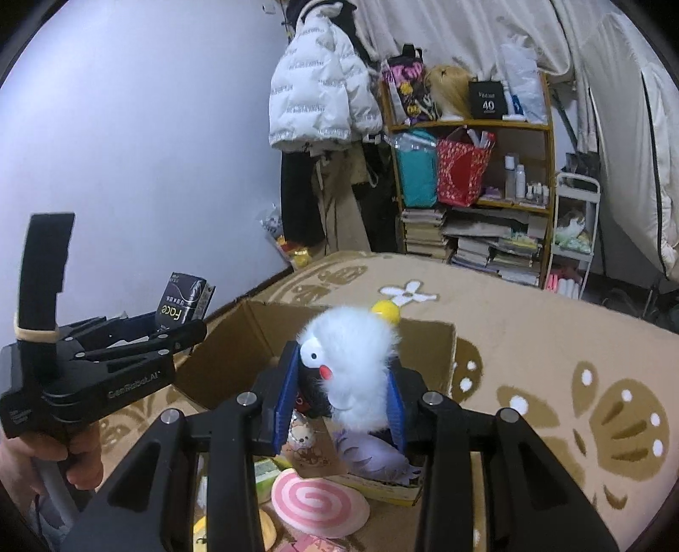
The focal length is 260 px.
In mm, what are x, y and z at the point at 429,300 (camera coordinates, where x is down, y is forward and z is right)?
(32, 431, 155)

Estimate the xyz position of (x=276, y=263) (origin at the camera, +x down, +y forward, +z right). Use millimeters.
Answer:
(-98, 1435, -348)

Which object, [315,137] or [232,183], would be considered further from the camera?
[232,183]

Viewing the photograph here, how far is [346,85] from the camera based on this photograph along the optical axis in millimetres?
790

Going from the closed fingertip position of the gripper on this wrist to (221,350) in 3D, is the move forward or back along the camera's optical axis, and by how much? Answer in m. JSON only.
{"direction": "forward", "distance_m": 0.151}

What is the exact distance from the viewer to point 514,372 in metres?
0.263

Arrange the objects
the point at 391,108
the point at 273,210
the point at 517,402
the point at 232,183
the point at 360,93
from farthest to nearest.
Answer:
the point at 273,210
the point at 232,183
the point at 391,108
the point at 360,93
the point at 517,402

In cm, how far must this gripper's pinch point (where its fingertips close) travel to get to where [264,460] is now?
16.7

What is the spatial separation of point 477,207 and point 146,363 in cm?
115.9

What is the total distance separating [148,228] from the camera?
914 mm

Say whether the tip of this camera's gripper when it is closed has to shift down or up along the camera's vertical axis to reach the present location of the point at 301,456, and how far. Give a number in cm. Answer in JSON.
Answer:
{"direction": "down", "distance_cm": 5.6}

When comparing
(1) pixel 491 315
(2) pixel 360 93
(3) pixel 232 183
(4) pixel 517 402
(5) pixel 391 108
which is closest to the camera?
(4) pixel 517 402

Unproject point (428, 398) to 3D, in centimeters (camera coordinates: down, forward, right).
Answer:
(3.8, 7.6, 2.9)

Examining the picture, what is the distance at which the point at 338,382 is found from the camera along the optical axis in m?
0.104

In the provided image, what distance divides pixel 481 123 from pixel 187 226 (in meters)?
1.309

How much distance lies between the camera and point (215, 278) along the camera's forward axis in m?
1.205

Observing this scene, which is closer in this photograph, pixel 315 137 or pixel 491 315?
pixel 491 315

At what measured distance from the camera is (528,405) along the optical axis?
0.218 m

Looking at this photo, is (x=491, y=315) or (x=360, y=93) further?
(x=360, y=93)

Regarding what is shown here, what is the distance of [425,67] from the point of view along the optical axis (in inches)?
32.23

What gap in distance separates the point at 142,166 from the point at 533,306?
1386 mm

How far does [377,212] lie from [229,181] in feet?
2.424

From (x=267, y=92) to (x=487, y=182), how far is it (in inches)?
47.63

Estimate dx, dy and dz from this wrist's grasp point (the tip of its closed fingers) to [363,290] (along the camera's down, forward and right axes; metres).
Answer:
(-0.019, 0.371, 0.045)

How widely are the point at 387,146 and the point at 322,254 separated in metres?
0.643

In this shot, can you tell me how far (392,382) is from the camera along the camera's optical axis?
9.2cm

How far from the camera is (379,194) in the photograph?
1.218 meters
